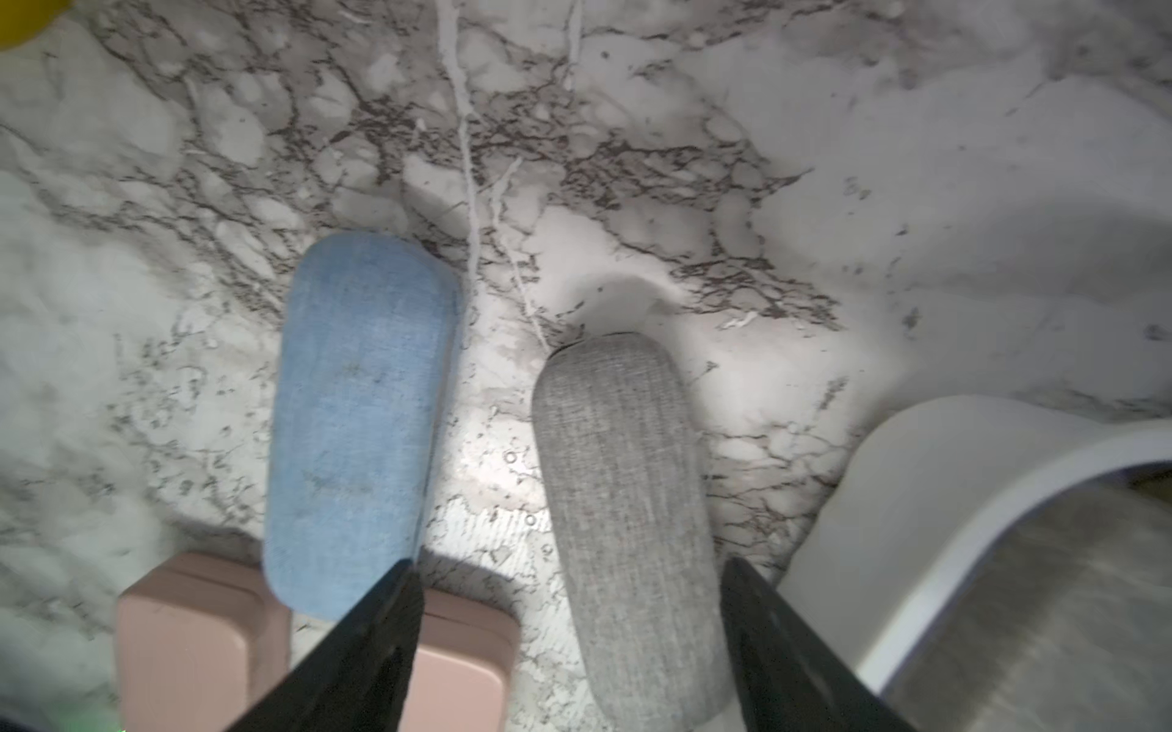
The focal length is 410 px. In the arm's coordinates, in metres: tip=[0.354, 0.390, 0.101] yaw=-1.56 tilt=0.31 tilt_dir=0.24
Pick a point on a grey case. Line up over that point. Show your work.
Grey case: at (624, 495)
Going straight down, the gripper lands at: (587, 476)
Error right in the picture ≈ 0.014 m
Error up in the picture ≈ -0.005 m
Picture right, in the arm's axes = (cos(yaw), sin(yaw)) = (cos(-1.56), sin(-1.56)) = (0.011, -1.000)
Picture up, in the arm's axes = (-sin(yaw), cos(yaw)) = (1.000, 0.011)
Move = error right × picture right + error up × picture up = 0.014 × (0.011, -1.000) + (-0.005) × (1.000, 0.011) = (-0.005, -0.014) m
New position = tip + move = (0.354, 0.390) + (-0.005, -0.014) = (0.349, 0.376) m
Distance to move = √((-0.005)² + (-0.014)²) = 0.015 m
Already lined up (within 0.02 m)? 0.015 < 0.02, so yes
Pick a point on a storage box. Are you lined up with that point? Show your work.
Storage box: at (919, 482)
Going straight down, the gripper lands at: (587, 476)
Error right in the picture ≈ 0.105 m
Error up in the picture ≈ 0.009 m
Picture right, in the arm's axes = (cos(yaw), sin(yaw)) = (cos(-1.56), sin(-1.56)) = (0.011, -1.000)
Picture up, in the arm's axes = (-sin(yaw), cos(yaw)) = (1.000, 0.011)
Move = error right × picture right + error up × picture up = 0.105 × (0.011, -1.000) + 0.009 × (1.000, 0.011) = (0.010, -0.105) m
New position = tip + move = (0.354, 0.390) + (0.010, -0.105) = (0.364, 0.285) m
Distance to move = √(0.010² + (-0.105)²) = 0.105 m
Lined up (within 0.02 m)? 0.105 ≥ 0.02, so no
